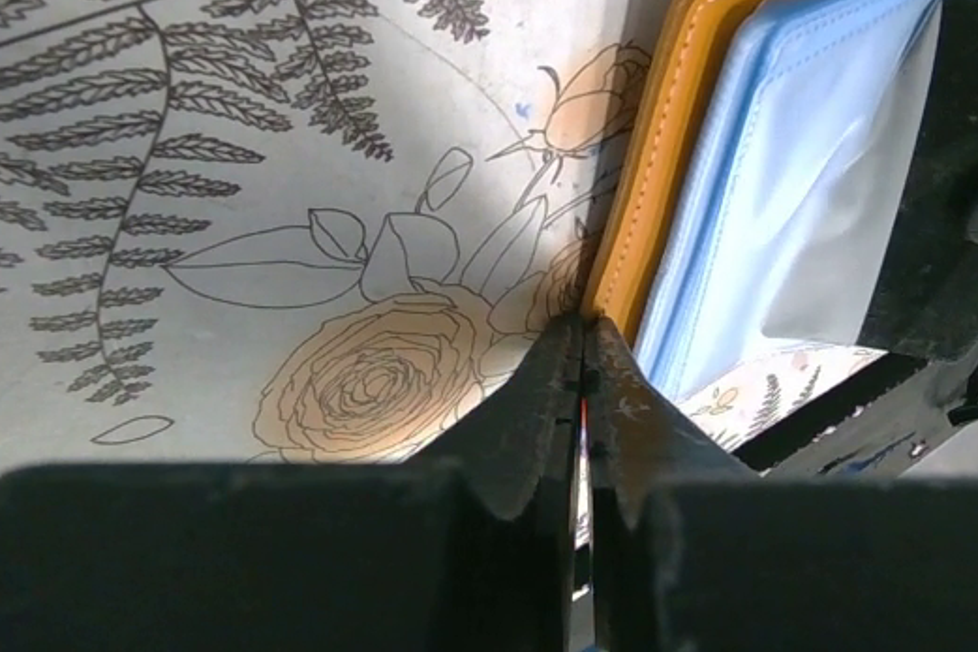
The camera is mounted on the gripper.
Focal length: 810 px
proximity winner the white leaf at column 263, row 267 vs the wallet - The white leaf
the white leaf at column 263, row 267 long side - 0.9 inches
